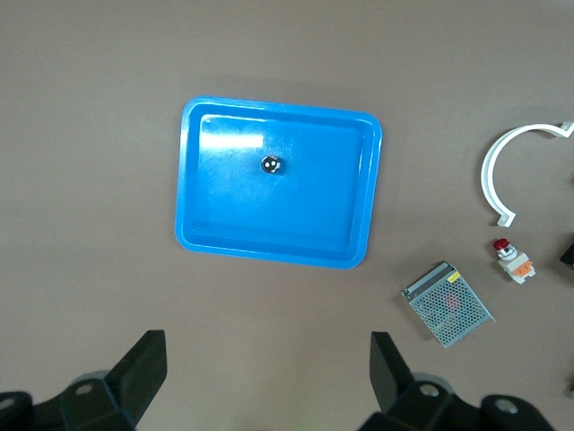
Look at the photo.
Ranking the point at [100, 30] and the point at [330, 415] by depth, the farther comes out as the point at [330, 415].
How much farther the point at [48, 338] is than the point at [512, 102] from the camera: nine centimetres.
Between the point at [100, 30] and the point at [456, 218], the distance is seventy centimetres.
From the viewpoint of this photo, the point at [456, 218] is sixty-one centimetres away.
